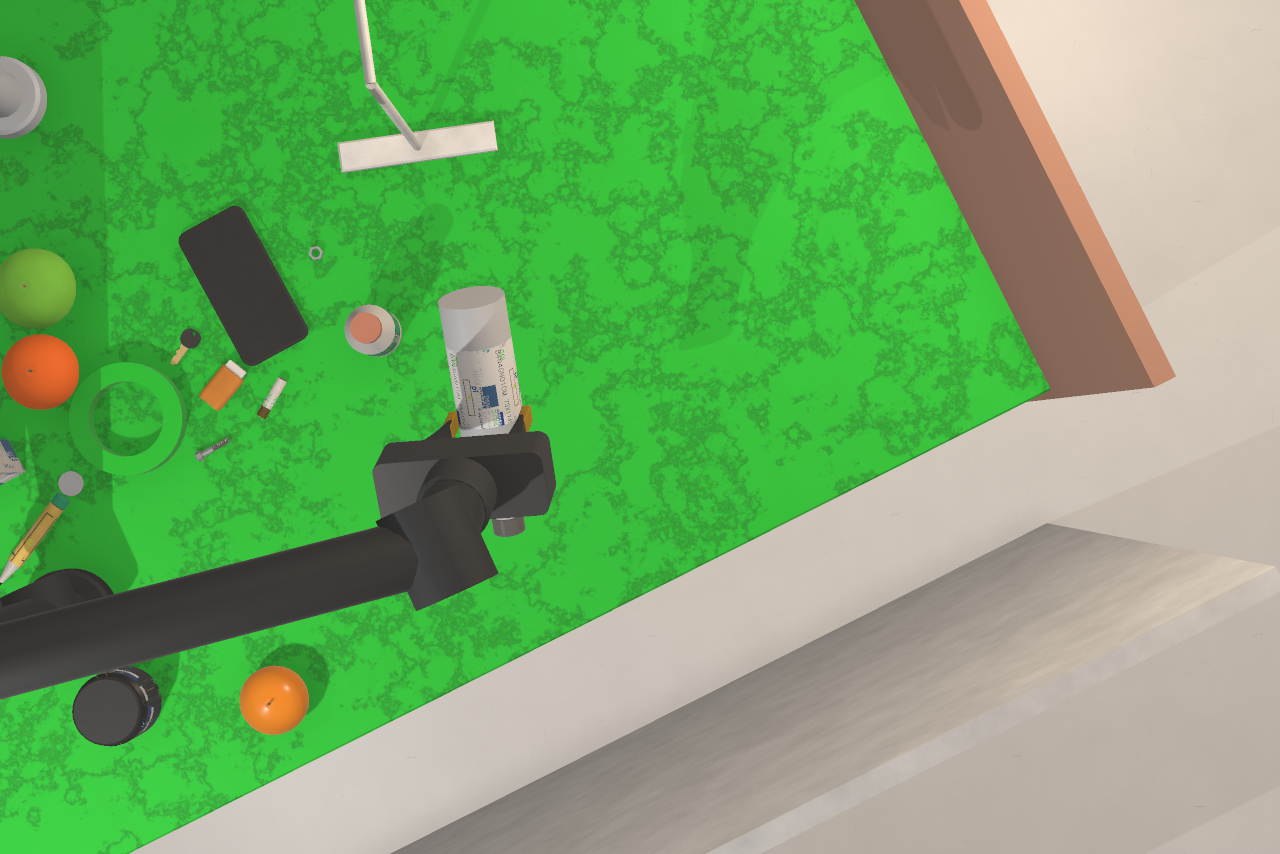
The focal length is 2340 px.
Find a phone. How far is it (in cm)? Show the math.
Location: (243, 285)
Endpoints: (207, 219), (279, 352)
Size in pixels = √((279 - 207)² + (352 - 219)²) = 151 px
Actual size ≈ 15.4 cm
Depth = focal length × actual size / size in pixels = 2340 × 15.4 / 151 = 238.6 cm
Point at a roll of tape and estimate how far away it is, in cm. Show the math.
Location: (86, 418)
Endpoints: (69, 418), (186, 418)
Size in pixels = 186 - 69 = 117 px
Actual size ≈ 11.8 cm
Depth = focal length × actual size / size in pixels = 2340 × 11.8 / 117 = 236.0 cm
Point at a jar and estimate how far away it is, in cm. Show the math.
Location: (116, 706)
Endpoints: (76, 726), (157, 686)
Size in pixels = √((157 - 76)² + (726 - 686)²) = 90 px
Actual size ≈ 9.3 cm
Depth = focal length × actual size / size in pixels = 2340 × 9.3 / 90 = 241.8 cm
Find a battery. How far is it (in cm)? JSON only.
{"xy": [271, 398], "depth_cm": 237.4}
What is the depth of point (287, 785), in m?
2.985
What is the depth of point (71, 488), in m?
2.381
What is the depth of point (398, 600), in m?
2.382
